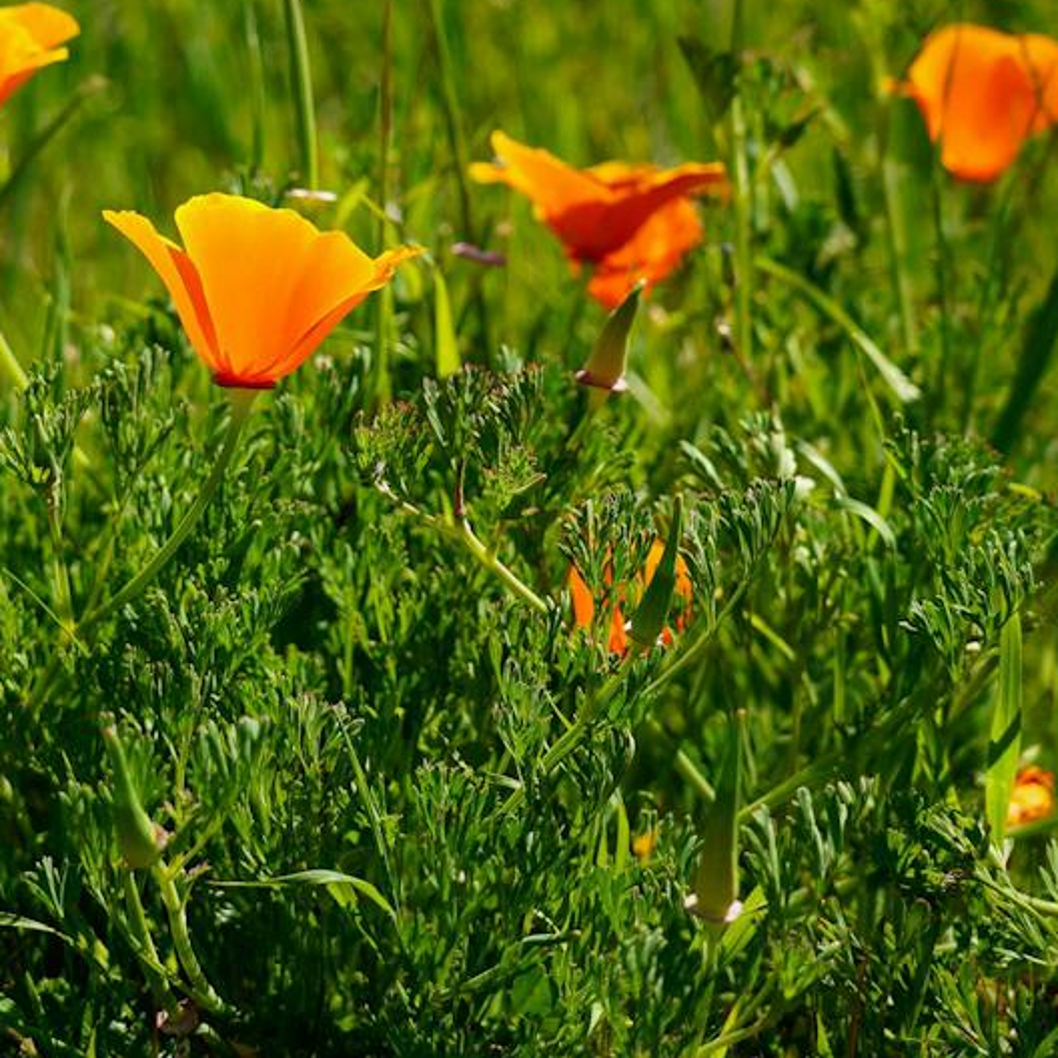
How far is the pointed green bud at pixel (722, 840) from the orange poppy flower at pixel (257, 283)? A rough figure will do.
About 12 cm.

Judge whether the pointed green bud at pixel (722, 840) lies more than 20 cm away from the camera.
Yes.

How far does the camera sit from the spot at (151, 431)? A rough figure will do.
About 58 cm.

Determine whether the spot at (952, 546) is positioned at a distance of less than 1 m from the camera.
Yes.

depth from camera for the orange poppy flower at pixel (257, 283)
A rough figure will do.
About 54 cm.

